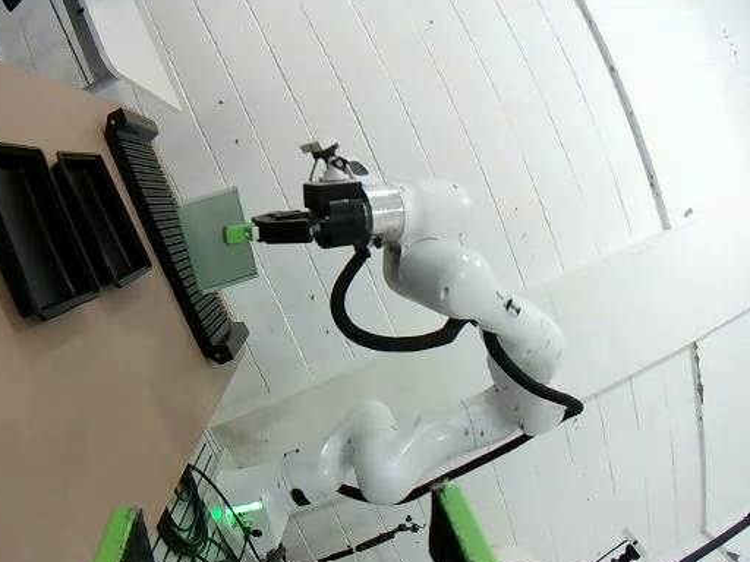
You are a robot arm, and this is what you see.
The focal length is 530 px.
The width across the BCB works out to 7.6 cm.
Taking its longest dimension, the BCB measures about 11.5 cm.
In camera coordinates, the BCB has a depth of 62.5 cm.
